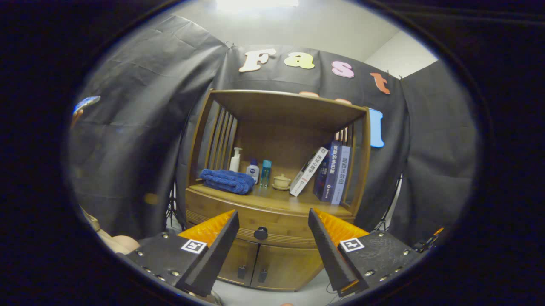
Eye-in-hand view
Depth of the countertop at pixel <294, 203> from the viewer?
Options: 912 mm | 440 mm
440 mm
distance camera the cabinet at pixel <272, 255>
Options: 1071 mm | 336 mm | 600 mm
336 mm
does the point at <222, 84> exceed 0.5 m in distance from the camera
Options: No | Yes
Yes
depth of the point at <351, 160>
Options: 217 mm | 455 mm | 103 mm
455 mm
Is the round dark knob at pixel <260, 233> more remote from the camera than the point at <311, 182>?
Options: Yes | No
No
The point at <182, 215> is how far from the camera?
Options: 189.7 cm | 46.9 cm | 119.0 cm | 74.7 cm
74.7 cm
